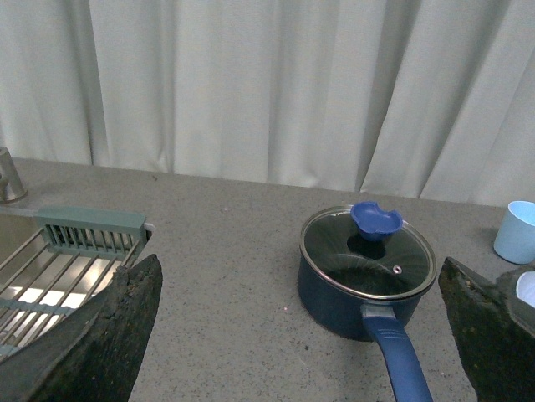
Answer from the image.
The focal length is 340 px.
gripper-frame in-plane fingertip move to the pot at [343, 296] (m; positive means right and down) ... (0.075, 0.205)
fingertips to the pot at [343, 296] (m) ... 0.291
